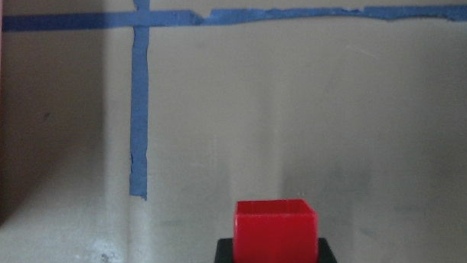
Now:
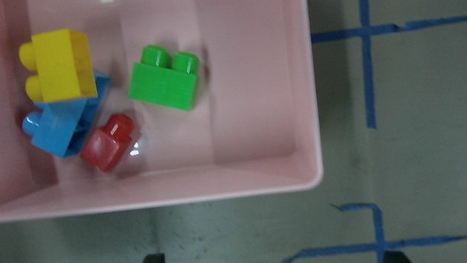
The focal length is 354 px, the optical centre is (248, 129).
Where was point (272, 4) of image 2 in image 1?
out of view
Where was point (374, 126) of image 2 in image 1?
[145, 195]
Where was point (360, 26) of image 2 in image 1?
[132, 9]
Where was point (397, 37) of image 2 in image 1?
[197, 34]
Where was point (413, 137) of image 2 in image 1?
[216, 223]
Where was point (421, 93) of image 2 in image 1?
[235, 140]
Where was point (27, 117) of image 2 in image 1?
out of view
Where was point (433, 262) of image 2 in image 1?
out of view
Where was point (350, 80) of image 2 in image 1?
[106, 104]
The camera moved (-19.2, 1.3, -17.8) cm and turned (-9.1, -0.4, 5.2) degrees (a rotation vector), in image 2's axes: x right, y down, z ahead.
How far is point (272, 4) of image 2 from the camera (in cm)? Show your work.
Match in image 1: out of view, so can't triangulate
Depth by eye ~ 37.1 cm
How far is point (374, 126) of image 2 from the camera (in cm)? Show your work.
Match in image 1: (145, 195)
Lens distortion: small
With the camera's turn undone = (145, 195) rotated by (9.1, 0.4, -5.2) degrees = (153, 147)
Disparity in x = 153 - 374 = -221 px
Pixels from centre = 153 - 248 = -95 px
Depth = (focal length * move right - pixels from centre * move ahead) / disparity = (354 * (-19.2) - (-95) * (-17.8)) / (-221) = (-6796.8 - 1691) / (-221) = -8487.8 / (-221) = 38.4 cm
